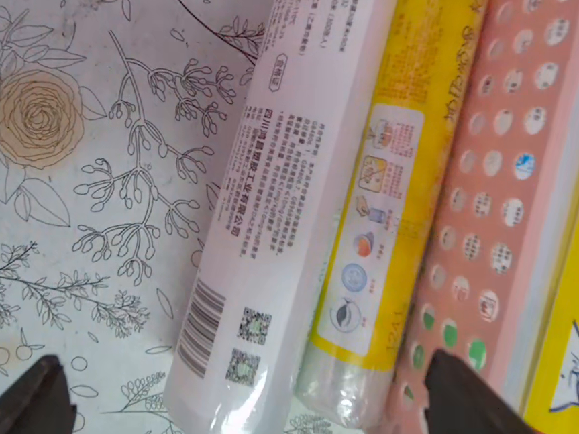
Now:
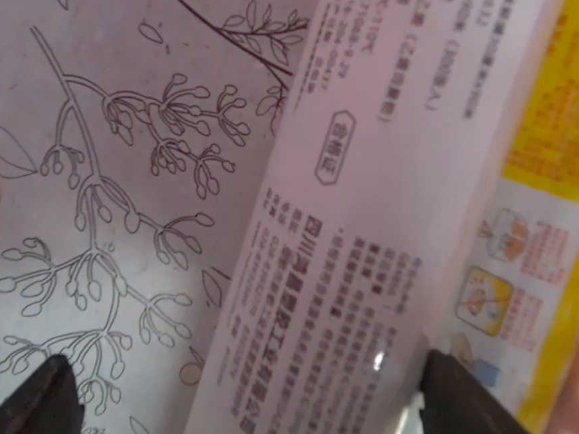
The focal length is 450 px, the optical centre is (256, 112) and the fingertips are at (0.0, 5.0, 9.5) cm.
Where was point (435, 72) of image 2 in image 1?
[323, 29]
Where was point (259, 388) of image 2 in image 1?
[241, 207]
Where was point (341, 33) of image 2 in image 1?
[280, 18]
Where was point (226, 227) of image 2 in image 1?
[221, 155]
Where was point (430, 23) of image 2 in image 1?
[320, 6]
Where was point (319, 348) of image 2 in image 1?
[273, 176]
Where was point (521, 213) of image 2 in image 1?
[389, 120]
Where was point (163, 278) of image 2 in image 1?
[181, 189]
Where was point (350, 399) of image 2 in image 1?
[291, 204]
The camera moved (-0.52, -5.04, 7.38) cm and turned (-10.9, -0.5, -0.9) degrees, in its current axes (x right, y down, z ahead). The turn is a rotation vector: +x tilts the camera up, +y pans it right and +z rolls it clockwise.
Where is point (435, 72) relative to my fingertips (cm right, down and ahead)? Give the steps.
In image 1: (323, 29)
Lens distortion: small
Without the rotation = (323, 29) rotated by (10.9, 0.5, 0.9) degrees = (333, -63)
Disparity in y = -63 - 72 = -135 px
Pixels from centre = -63 - 112 = -175 px
Depth = (focal length * move down - pixels from centre * move ahead) / disparity = (450 * (-5.04) - (-175) * 7.38) / (-135) = (-2268 - (-1291.5)) / (-135) = -976.5 / (-135) = 7.2 cm
Right of the camera = (x - centre x) * depth / focal length = (435 - 256) * 7.2 / 450 = 2.9 cm
Down from the camera = (y - centre y) * depth / focal length = (72 - 112) * 7.2 / 450 = -0.6 cm
Offset = (right, down, depth) - fingertips = (2.9, -0.6, 7.2) - (0.0, 5.0, 9.5) = (2.9, -5.6, -2.3) cm
Between the fingers? no
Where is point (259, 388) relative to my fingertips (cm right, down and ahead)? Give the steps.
In image 1: (241, 207)
Lens distortion: small
Without the rotation = (241, 207) rotated by (10.9, 0.5, 0.9) degrees = (244, 120)
Disparity in y = 120 - 388 = -268 px
Pixels from centre = 120 - 112 = 8 px
Depth = (focal length * move down - pixels from centre * move ahead) / disparity = (450 * (-5.04) - 8 * 7.38) / (-268) = (-2268 - 59.04) / (-268) = -2327.04 / (-268) = 8.7 cm
Right of the camera: about 0.1 cm
Down from the camera: about 5.0 cm
Offset = (right, down, depth) - fingertips = (0.1, 5.0, 8.7) - (0.0, 5.0, 9.5) = (0.1, 0.0, -0.8) cm
Between the fingers? yes
